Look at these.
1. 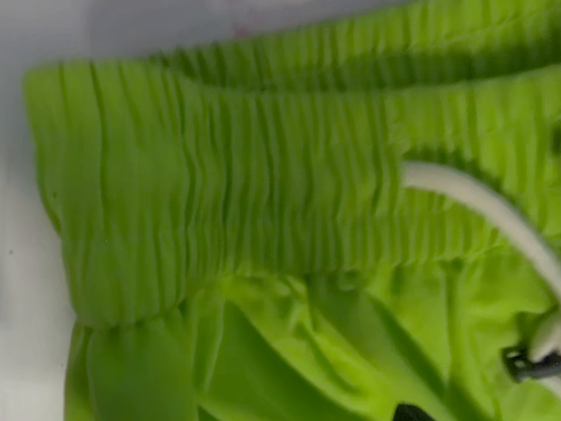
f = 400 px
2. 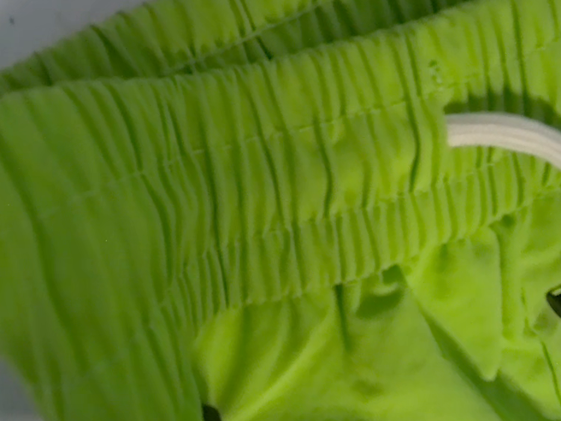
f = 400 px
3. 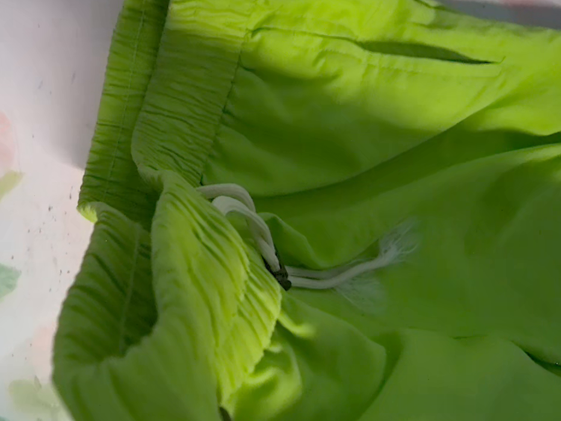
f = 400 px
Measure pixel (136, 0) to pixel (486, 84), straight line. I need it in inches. 10 in
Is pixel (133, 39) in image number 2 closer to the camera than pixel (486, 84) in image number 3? Yes
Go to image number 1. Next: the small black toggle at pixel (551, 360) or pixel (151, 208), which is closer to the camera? Pixel (151, 208)
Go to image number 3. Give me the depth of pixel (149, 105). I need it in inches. 8 in
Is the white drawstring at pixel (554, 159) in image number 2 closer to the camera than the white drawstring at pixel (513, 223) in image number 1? Yes
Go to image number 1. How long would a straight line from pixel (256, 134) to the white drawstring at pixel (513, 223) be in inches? 3 in
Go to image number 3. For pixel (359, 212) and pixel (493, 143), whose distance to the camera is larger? Pixel (493, 143)
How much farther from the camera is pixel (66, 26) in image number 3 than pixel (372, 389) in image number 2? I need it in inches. 4 in
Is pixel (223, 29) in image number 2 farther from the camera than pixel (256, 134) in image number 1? No
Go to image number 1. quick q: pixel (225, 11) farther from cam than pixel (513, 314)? No
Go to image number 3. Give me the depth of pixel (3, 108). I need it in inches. 8 in
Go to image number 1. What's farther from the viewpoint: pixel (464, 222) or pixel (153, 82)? Pixel (464, 222)
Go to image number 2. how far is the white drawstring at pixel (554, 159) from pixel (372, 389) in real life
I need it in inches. 3 in
